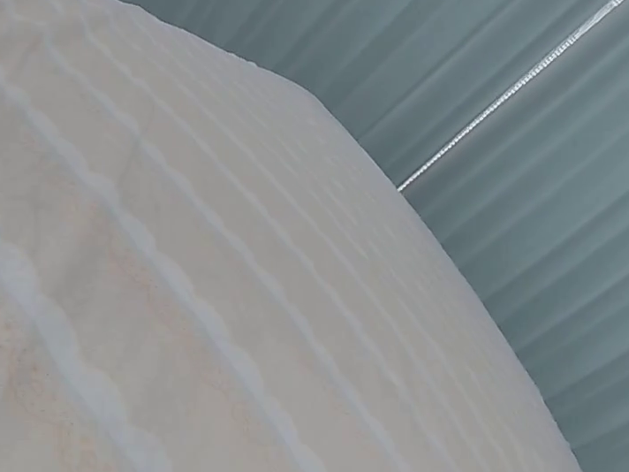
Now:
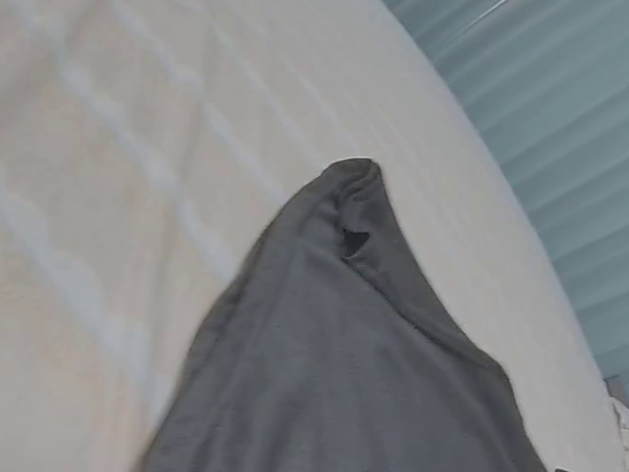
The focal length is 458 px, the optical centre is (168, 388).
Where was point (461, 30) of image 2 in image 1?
[441, 151]
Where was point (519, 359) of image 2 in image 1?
out of view
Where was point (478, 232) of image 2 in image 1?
[478, 430]
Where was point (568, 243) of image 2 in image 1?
[570, 374]
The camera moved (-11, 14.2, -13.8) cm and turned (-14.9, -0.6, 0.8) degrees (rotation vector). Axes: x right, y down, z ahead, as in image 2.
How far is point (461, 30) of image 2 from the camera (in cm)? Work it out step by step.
Match in image 1: (441, 151)
Lens distortion: too large to triangulate
Depth ≈ 103.5 cm
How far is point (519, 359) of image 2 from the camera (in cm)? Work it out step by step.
Match in image 1: out of view, so can't triangulate
Depth ≈ 46.2 cm
